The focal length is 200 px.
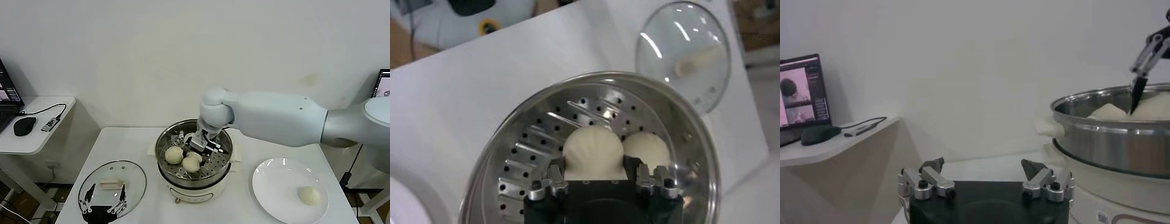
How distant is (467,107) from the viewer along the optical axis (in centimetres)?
36.0

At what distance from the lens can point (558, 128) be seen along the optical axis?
263mm

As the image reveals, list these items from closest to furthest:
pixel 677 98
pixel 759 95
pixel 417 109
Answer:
pixel 677 98, pixel 417 109, pixel 759 95

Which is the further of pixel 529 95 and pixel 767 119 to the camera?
pixel 767 119

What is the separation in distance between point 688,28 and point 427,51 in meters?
1.079

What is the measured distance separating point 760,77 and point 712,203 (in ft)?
3.770

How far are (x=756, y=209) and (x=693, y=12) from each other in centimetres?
50.6

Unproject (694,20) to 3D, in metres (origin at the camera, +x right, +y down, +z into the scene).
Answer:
(0.270, -0.237, 0.498)

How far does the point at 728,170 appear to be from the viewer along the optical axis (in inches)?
21.74

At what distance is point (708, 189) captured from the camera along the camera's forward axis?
26.7 cm

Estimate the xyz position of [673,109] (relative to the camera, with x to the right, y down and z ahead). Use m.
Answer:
(0.117, -0.008, 0.269)

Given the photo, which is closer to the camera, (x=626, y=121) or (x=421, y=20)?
(x=626, y=121)

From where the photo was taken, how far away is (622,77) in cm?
21.9

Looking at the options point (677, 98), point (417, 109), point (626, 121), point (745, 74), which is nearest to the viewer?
point (677, 98)

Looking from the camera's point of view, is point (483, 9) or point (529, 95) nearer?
point (529, 95)

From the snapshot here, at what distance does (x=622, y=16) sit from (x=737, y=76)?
1.214 ft

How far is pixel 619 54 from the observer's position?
44.5 cm

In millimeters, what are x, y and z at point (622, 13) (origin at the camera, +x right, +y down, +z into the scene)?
(80, -228, 445)

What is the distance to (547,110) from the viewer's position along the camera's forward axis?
25.5 cm

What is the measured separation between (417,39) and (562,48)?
73.1 centimetres

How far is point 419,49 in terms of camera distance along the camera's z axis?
0.915 metres

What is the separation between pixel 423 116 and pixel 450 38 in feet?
1.930

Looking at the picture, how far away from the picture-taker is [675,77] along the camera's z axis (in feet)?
1.603
